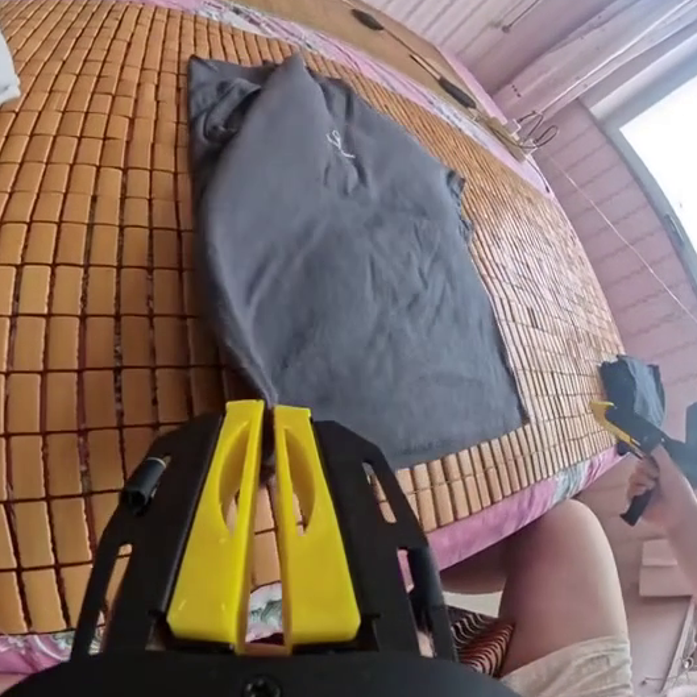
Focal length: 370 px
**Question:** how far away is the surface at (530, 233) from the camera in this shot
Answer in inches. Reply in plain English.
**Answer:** From the lens, the surface at (530, 233) is about 38.6 in away.

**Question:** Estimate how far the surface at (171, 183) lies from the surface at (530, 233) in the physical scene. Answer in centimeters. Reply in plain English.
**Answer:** The real-world distance between the surface at (530, 233) and the surface at (171, 183) is approximately 95.8 cm.

